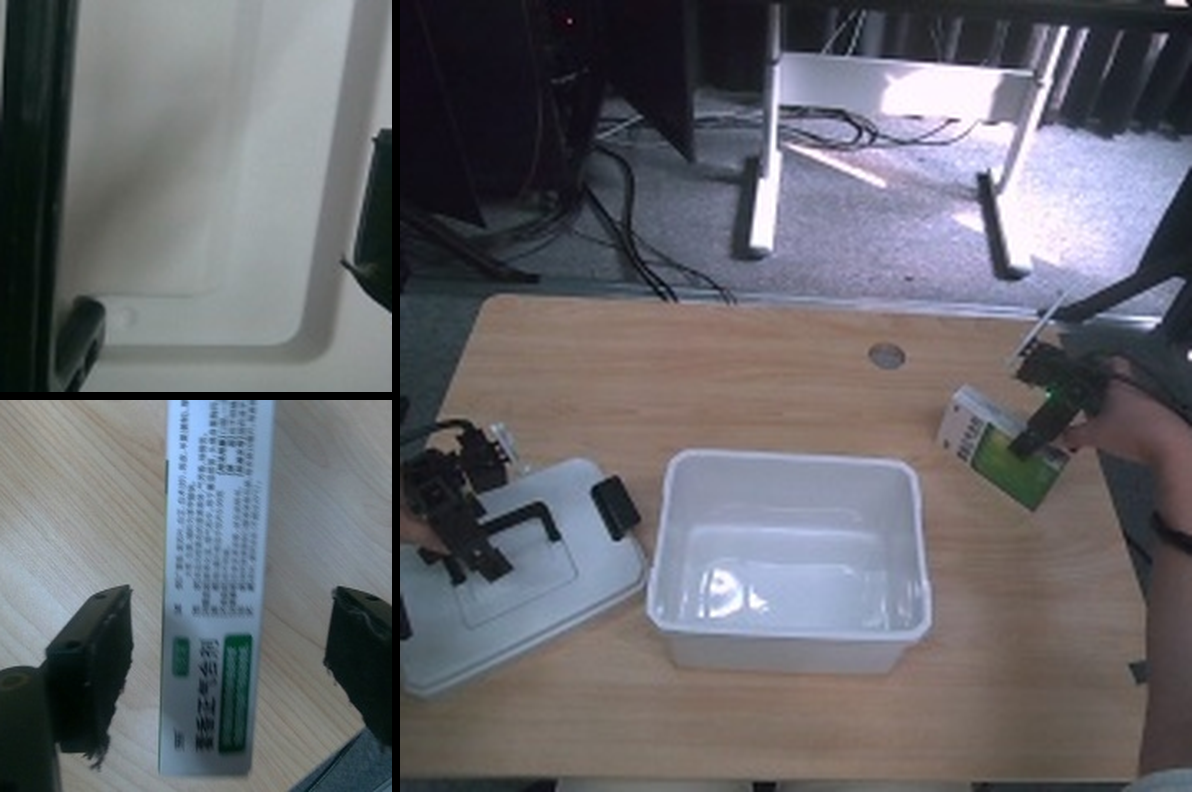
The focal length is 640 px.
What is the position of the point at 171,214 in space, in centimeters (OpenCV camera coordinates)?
(-0.6, 0.4, 14.0)

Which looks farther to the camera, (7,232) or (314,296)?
(314,296)

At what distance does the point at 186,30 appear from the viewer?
130 millimetres

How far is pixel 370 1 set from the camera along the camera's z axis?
0.14 metres

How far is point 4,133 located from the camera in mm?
81

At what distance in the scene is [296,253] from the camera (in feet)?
0.50

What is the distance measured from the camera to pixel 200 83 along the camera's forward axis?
0.13m

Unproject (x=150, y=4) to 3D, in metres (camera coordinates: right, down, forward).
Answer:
(-0.009, -0.038, 0.126)

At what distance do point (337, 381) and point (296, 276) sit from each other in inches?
1.12

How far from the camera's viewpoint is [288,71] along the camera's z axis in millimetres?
139

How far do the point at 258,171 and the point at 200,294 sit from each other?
31 mm

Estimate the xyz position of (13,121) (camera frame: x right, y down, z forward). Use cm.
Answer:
(-2.4, -1.0, 8.0)

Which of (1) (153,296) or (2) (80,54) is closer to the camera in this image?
(2) (80,54)

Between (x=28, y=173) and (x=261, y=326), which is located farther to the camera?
(x=261, y=326)

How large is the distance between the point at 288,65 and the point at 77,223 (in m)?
0.06

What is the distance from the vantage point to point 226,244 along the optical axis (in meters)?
0.15

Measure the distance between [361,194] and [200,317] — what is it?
4.5cm

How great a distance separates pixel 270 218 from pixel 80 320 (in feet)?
0.16

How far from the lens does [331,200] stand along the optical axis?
0.493 feet

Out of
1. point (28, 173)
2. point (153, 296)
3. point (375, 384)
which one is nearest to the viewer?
point (28, 173)

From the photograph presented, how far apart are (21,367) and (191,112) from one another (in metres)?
0.07

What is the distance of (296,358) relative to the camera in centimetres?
15.8

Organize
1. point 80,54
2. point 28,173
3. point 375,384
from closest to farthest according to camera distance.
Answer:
point 28,173, point 80,54, point 375,384
